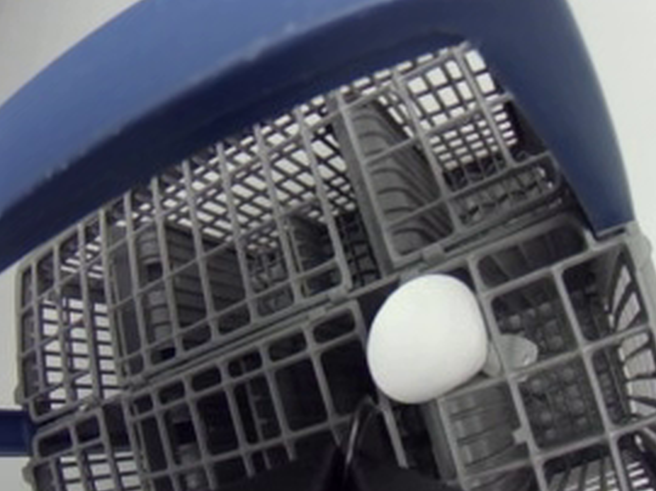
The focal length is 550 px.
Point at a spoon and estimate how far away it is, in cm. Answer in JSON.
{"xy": [426, 341], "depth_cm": 10.3}
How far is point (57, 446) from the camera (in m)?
0.186
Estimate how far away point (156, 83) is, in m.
0.044
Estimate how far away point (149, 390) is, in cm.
16.4
